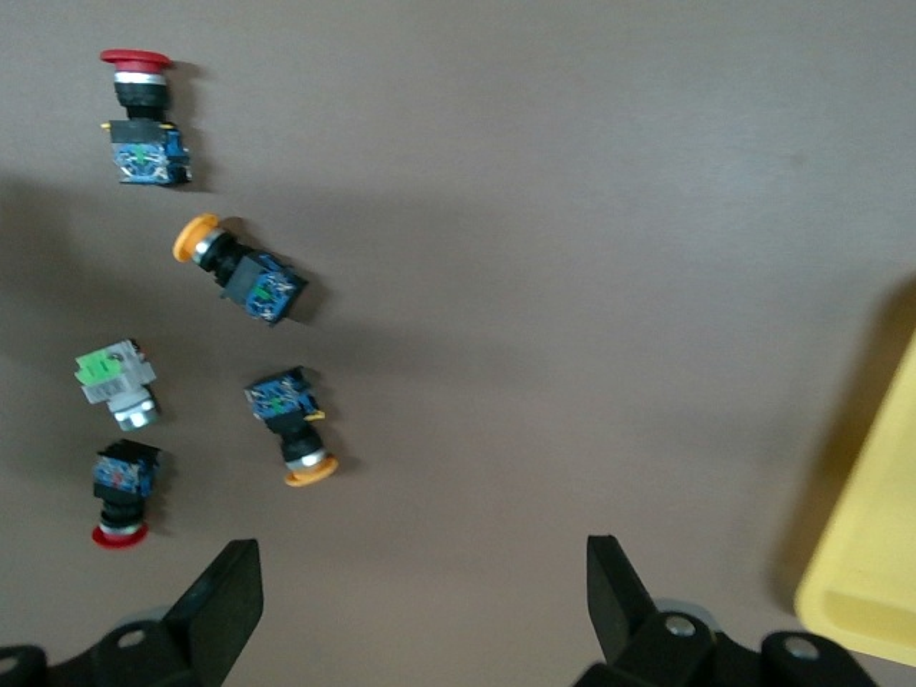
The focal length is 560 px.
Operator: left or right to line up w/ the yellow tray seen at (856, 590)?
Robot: Right.
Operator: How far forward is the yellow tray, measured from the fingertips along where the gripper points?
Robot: ~21.4cm.
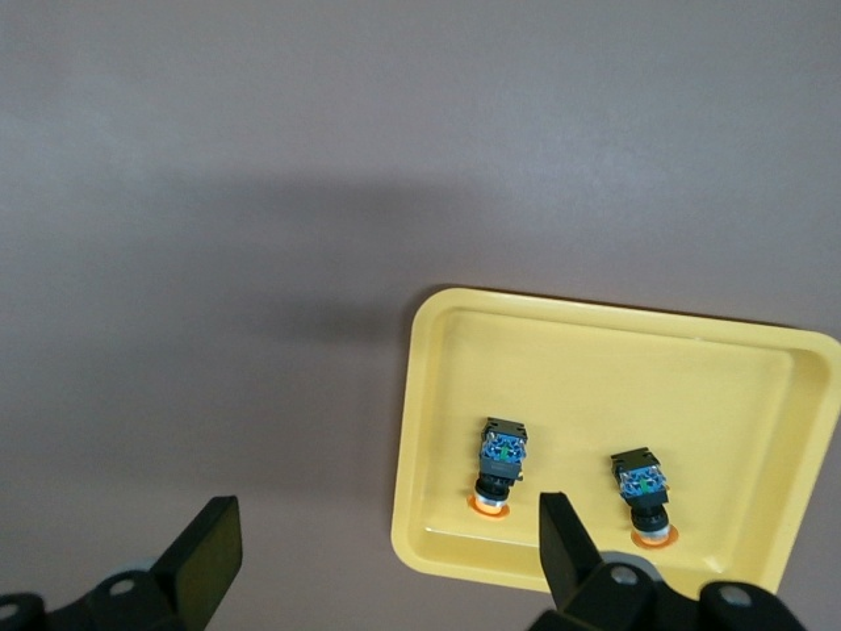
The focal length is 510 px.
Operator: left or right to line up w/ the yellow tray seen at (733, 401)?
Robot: Right.
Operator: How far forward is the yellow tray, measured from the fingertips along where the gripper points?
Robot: ~24.9cm.
